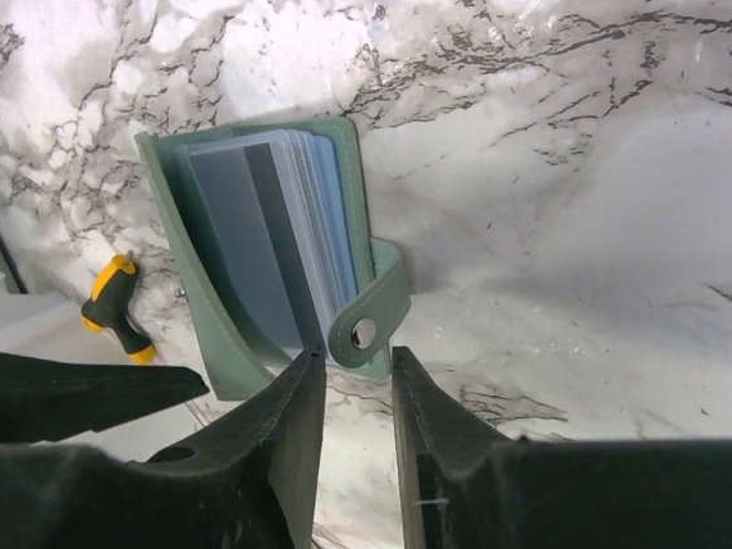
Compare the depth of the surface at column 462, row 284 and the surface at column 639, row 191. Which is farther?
the surface at column 462, row 284

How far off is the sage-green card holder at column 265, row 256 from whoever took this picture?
18.4cm

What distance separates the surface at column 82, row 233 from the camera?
30.9cm

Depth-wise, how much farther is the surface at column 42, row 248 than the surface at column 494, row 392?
17.0cm

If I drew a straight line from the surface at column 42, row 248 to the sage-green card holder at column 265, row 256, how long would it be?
25.1cm

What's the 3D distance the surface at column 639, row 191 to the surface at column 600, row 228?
1.4cm

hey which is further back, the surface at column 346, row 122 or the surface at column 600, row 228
the surface at column 346, row 122

